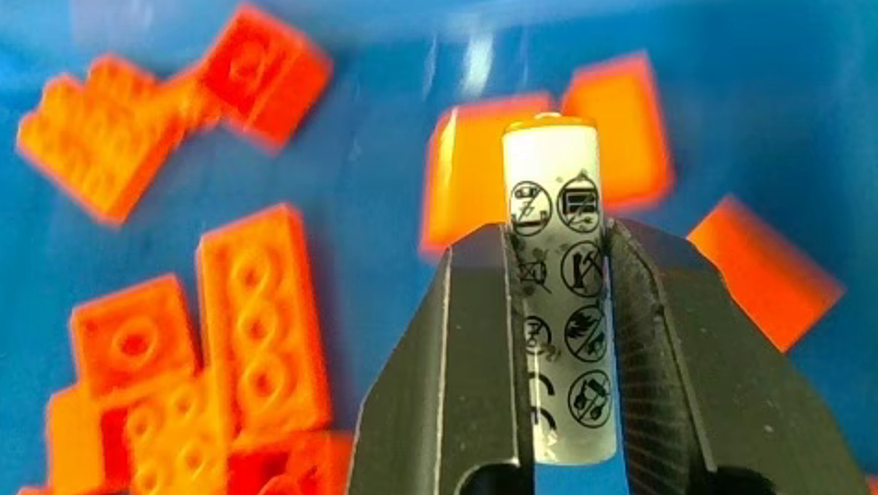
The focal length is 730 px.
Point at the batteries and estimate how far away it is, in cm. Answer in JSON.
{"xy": [557, 303], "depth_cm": 9.7}
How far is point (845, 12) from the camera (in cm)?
15.8
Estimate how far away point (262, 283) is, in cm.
18.4
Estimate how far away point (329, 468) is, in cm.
16.4
